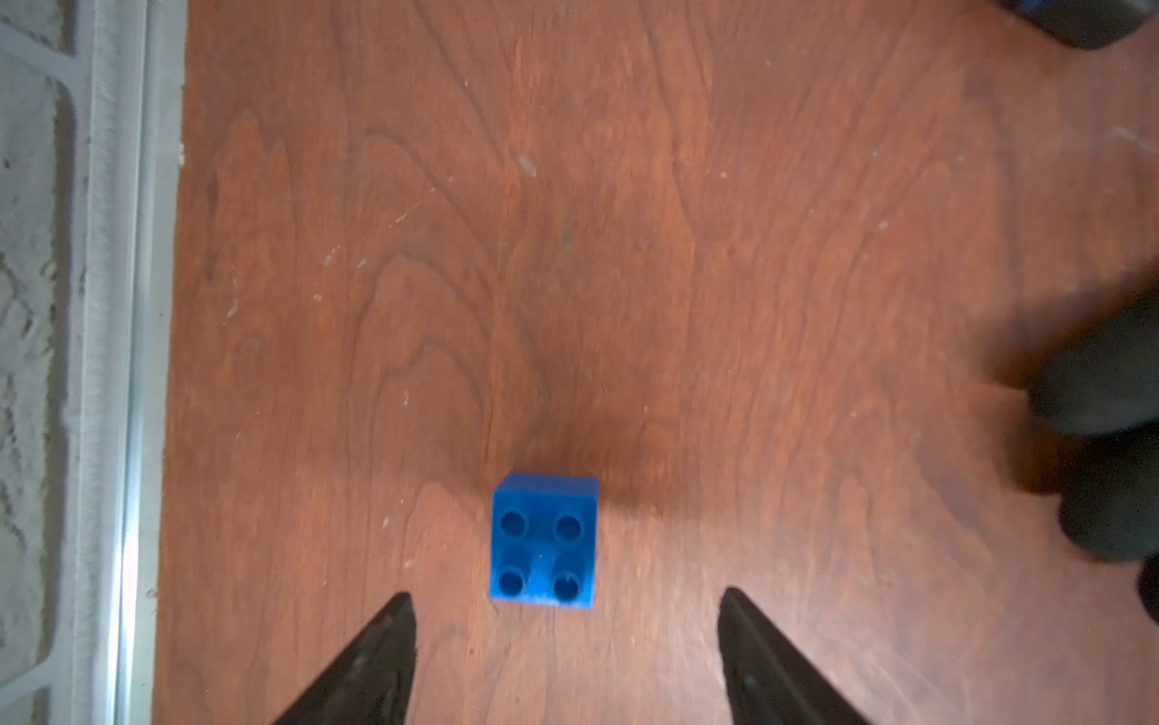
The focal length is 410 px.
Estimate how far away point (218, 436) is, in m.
0.152
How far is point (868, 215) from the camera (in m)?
0.126
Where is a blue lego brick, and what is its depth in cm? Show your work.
Position in the image: (543, 540)
Edge pixels: (491, 538), (596, 542)
Size in pixels = √((596 − 491)² + (542 − 538)²) = 105 px
Real size ≈ 3.1 cm
Distance = focal length × real size / size in pixels = 410 × 3.1 / 105 = 12.1 cm
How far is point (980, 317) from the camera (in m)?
0.124
